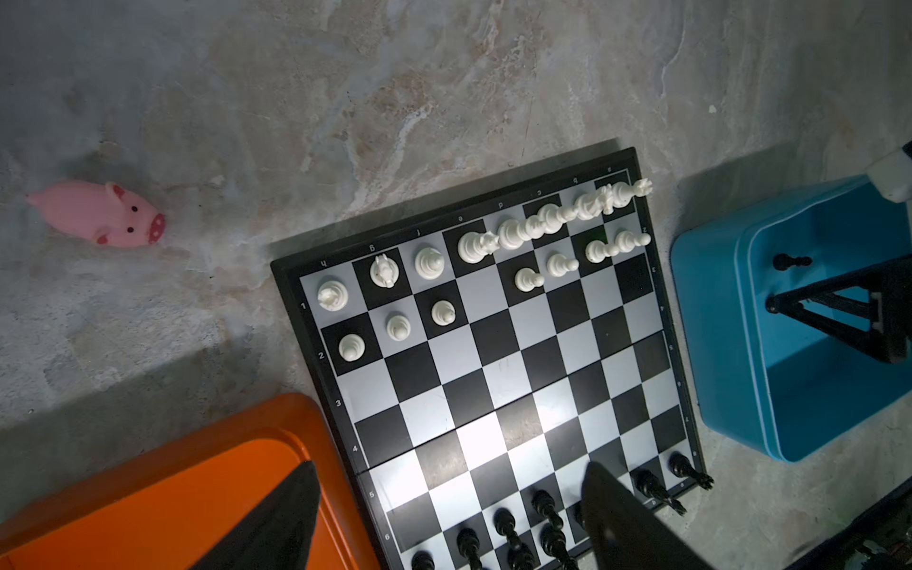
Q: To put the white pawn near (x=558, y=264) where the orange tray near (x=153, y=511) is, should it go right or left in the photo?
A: left
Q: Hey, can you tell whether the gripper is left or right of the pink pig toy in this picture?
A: right
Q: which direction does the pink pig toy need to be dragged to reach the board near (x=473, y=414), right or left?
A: right
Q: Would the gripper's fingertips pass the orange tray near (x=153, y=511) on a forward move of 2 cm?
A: no
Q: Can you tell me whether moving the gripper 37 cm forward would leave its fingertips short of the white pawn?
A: no
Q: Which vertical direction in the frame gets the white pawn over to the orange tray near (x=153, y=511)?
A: down
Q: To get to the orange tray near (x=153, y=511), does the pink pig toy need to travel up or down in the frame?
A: down
